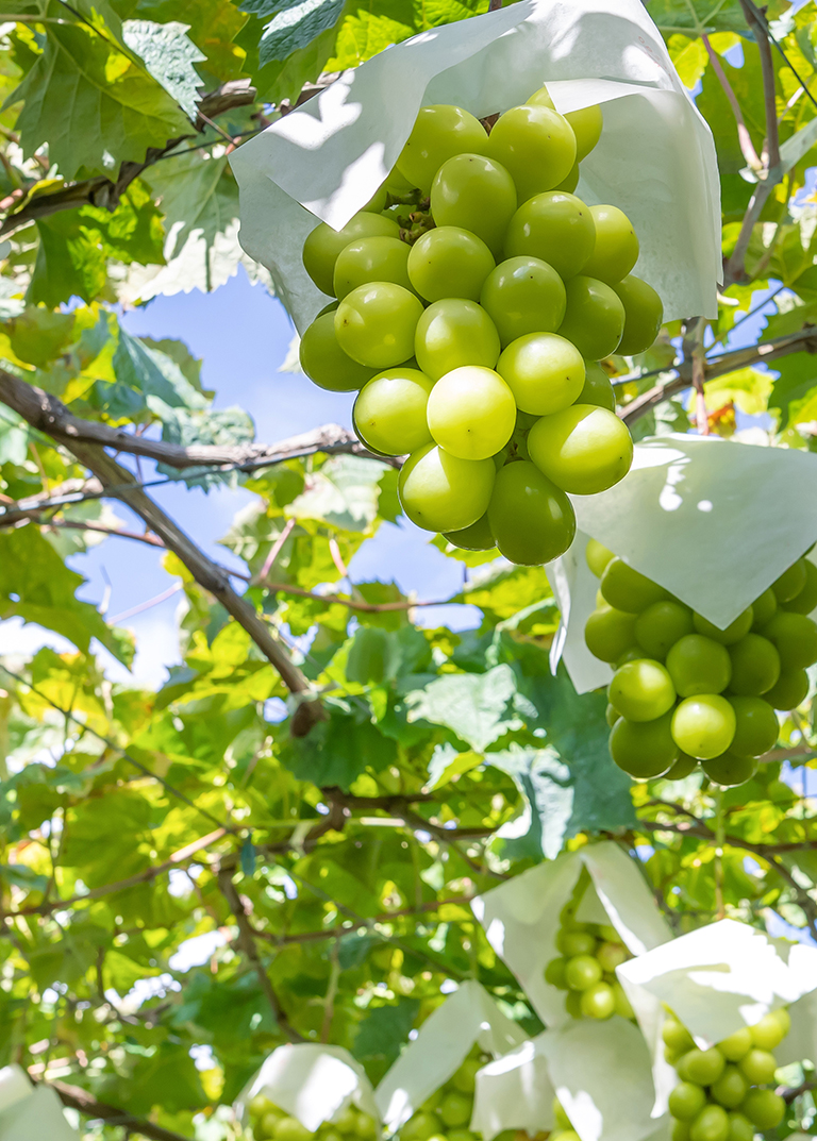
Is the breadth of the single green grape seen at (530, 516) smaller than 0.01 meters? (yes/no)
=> No
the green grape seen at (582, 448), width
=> 0.026 meters
